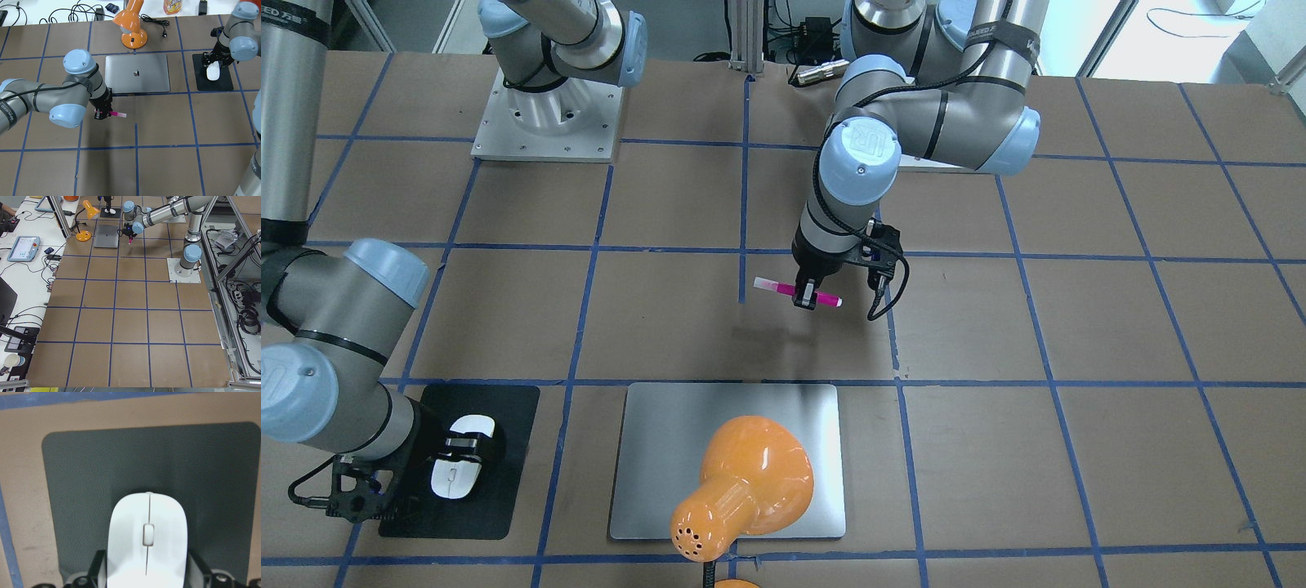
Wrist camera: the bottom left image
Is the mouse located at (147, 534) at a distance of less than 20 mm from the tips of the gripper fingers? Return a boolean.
False
